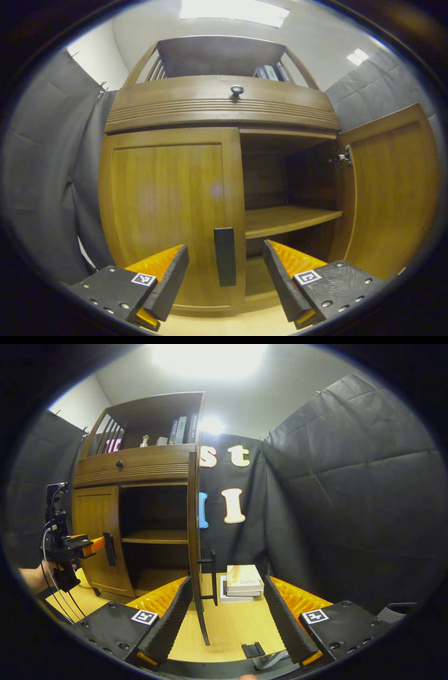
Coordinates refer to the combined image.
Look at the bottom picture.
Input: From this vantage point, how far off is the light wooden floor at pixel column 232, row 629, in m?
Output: 0.410
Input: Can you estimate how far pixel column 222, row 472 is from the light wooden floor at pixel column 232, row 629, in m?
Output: 1.276
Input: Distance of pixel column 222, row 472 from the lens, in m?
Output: 1.302
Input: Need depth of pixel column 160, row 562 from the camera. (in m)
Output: 0.825
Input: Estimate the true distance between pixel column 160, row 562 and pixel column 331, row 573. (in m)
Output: 0.974
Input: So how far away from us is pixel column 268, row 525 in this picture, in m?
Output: 1.164
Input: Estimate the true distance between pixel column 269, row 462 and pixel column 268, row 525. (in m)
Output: 0.627
